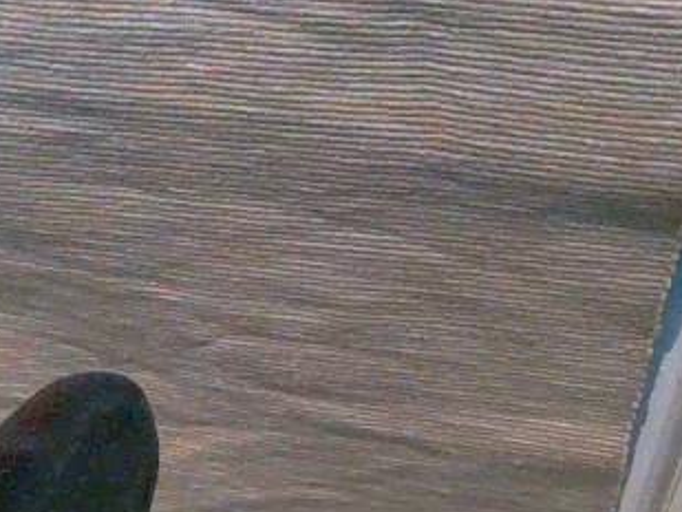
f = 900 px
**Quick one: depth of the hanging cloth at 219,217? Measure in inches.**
7.2 inches

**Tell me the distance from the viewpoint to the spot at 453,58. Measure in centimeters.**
16.0 centimeters

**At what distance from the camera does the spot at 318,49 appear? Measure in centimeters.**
16.4 centimeters

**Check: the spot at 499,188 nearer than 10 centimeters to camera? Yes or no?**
no

